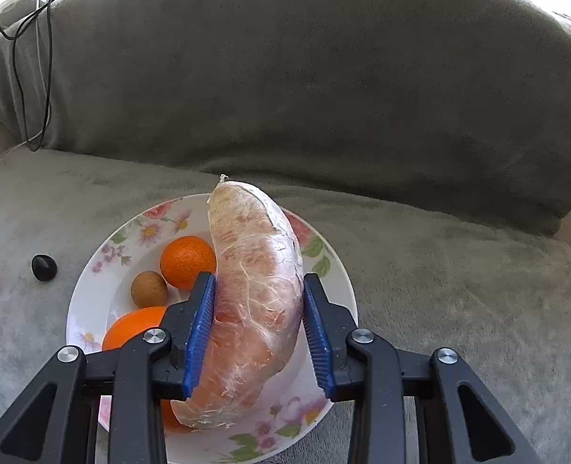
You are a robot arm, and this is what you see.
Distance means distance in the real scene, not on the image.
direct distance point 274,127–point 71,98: 10 in
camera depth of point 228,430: 5 in
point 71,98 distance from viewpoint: 9 in
